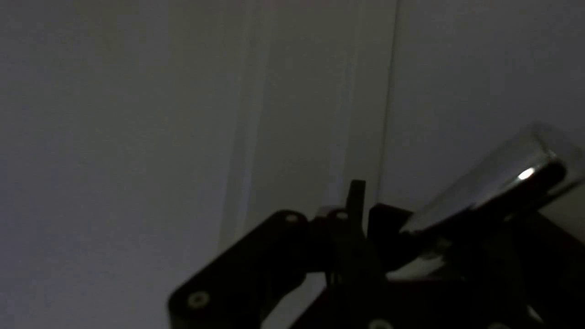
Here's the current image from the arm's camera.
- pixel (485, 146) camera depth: 17.1cm.
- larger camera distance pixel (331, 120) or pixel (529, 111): Pixel (331, 120).
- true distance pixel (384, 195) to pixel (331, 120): 5.4cm.
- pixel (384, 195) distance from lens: 19.2cm.
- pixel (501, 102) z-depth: 16.9cm.
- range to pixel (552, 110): 15.8cm.
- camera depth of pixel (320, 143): 20.5cm.
